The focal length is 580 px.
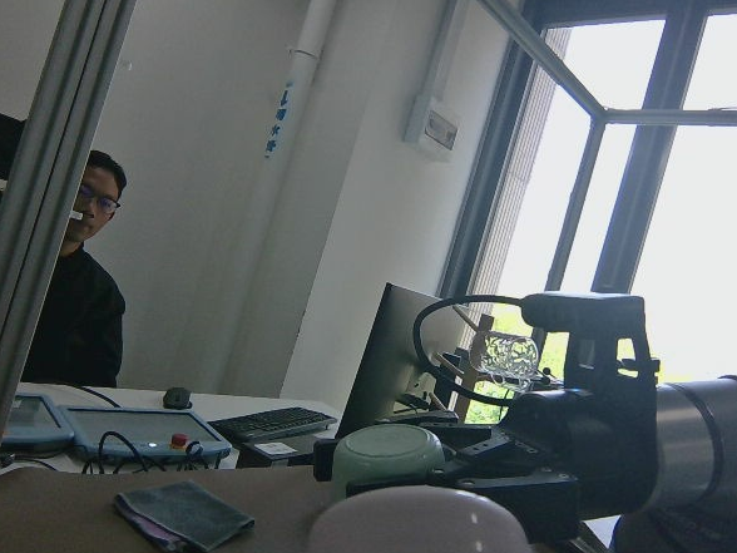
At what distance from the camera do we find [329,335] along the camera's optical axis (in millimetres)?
2743

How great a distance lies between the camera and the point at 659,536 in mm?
408

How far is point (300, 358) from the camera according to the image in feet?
8.664

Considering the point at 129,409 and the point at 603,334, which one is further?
the point at 129,409

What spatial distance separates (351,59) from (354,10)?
0.243 m

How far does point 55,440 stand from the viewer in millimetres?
1003

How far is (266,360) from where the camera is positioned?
2.677 metres

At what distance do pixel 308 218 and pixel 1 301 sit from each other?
206.9 centimetres

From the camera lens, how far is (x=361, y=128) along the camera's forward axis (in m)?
2.575

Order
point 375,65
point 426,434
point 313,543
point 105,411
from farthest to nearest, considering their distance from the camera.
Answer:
point 375,65 > point 105,411 > point 426,434 > point 313,543

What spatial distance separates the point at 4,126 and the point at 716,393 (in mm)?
1235

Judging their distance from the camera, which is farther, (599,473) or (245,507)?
(245,507)

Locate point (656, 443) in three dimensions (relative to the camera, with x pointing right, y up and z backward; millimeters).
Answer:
(169, -98, -340)

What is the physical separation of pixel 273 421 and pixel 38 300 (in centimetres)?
93.0

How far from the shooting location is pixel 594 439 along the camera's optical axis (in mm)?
333

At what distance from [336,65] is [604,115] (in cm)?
156.0

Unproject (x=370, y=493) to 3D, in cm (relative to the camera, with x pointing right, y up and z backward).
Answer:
(0.0, -5.2, -14.1)

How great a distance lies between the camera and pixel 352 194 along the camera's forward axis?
2642 millimetres

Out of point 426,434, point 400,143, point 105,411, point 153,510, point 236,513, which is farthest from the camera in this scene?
point 400,143

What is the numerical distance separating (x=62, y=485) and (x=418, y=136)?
7.691 feet

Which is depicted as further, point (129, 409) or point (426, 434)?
point (129, 409)

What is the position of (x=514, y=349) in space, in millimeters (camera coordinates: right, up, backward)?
(258, -128, -1027)

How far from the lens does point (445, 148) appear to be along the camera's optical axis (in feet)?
9.668
